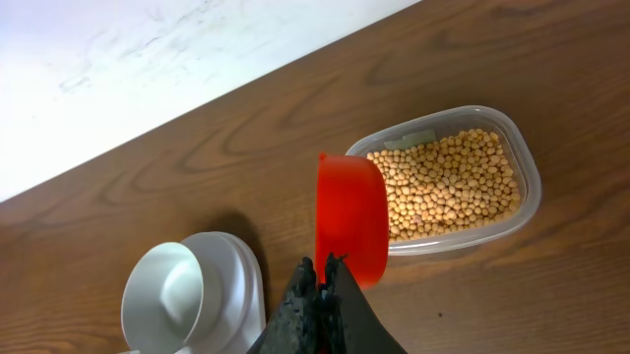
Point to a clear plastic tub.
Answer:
(463, 239)

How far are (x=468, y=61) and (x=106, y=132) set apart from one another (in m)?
0.59

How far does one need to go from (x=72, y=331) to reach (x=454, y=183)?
23.72 inches

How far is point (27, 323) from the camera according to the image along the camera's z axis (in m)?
0.56

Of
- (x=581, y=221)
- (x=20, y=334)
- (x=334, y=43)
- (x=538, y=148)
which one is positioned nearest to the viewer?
(x=581, y=221)

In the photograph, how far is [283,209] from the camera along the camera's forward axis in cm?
41.5

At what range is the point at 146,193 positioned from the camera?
541 millimetres

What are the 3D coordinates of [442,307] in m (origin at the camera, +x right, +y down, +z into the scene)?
(0.125, 0.126, 0.304)

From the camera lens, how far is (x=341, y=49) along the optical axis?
1.539 ft

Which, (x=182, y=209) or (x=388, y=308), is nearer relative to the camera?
(x=388, y=308)

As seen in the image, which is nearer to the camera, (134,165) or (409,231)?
(409,231)

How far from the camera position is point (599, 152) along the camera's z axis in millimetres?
294

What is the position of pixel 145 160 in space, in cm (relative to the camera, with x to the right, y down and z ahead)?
(-30.0, -2.7, 57.1)

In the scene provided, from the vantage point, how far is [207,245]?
0.40 m

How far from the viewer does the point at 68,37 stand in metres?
0.40

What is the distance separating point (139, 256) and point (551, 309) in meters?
0.53

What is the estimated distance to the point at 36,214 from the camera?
66.7 centimetres

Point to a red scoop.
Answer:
(349, 210)

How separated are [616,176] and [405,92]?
0.726ft
